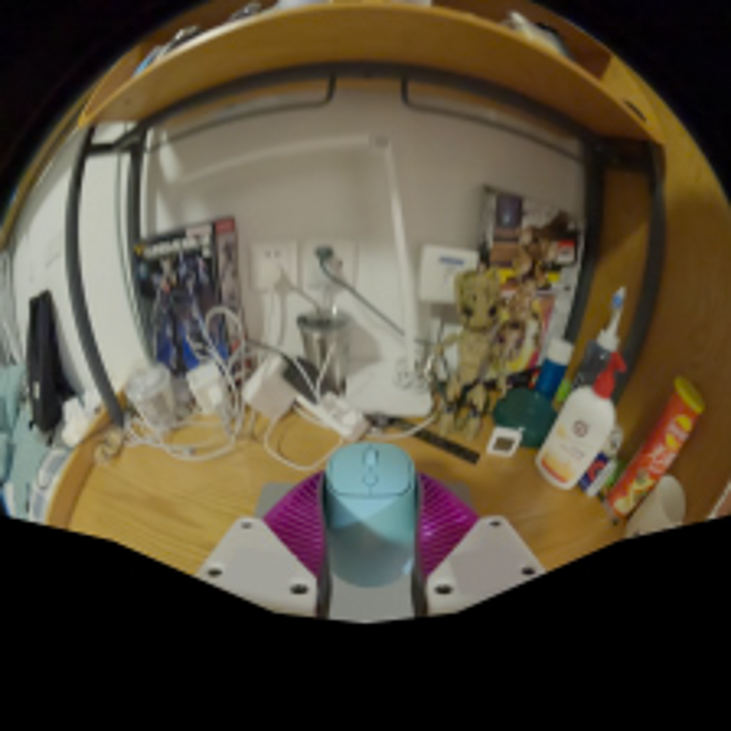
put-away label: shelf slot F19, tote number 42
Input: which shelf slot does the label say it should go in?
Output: shelf slot F19
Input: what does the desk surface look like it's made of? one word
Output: wood
Input: State how much farther from the camera the spot at pixel (318, 279) is than the spot at pixel (360, 190). I need it in millimeters.
Output: 72mm
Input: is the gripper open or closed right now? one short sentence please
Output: it's closed around a light blue computer mouse.
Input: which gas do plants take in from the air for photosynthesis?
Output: carbon dioxide
Input: The wooden tabletop at (197, 491) farther than the mouse at (370, 510) by? I need it in millimeters.
Output: 182mm
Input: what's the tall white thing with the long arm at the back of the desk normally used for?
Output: lighting up the desk
Input: How far away from the viewer does the spot at pixel (321, 285) sit? I need it in millimeters.
Output: 473mm
